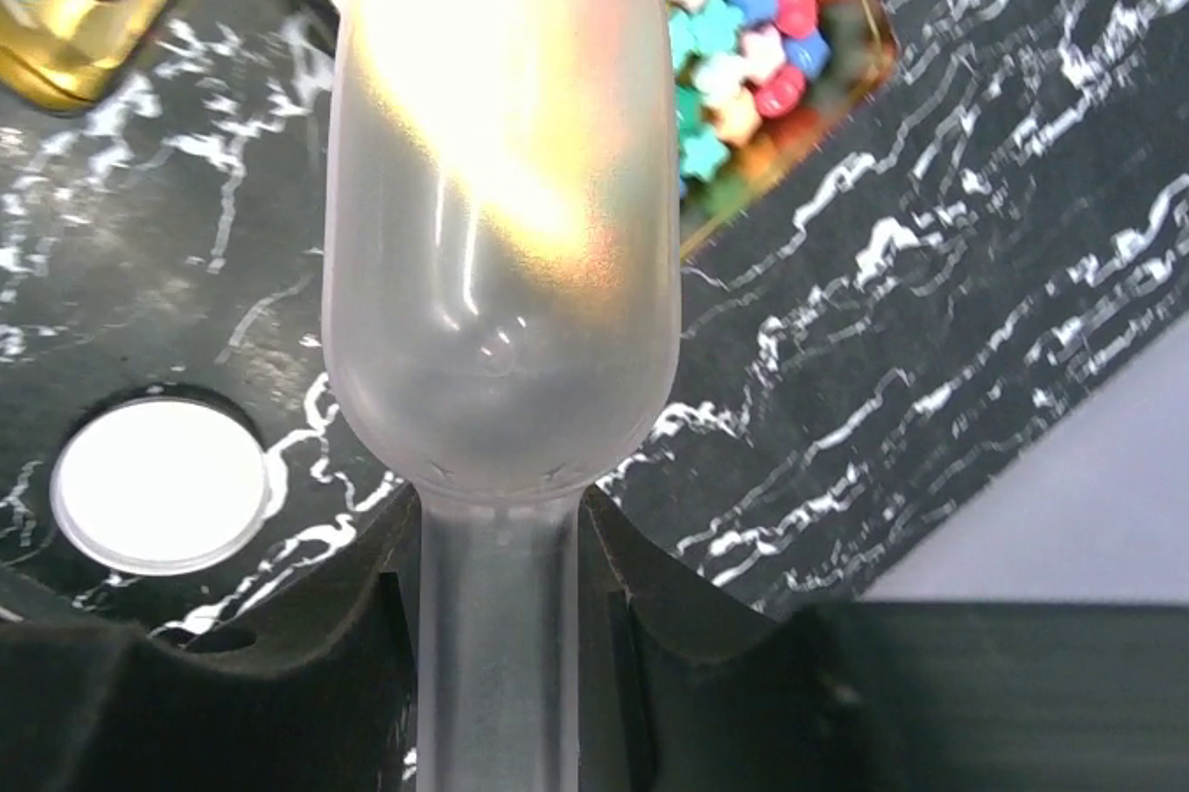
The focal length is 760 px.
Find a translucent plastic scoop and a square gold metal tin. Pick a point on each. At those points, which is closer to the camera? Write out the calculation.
Translucent plastic scoop: at (503, 325), depth ≈ 10.8 cm
Square gold metal tin: at (58, 57), depth ≈ 24.8 cm
Compare the depths: 10.8 < 24.8
Answer: translucent plastic scoop
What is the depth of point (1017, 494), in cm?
55.1
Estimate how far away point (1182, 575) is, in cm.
47.1
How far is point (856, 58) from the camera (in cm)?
32.1
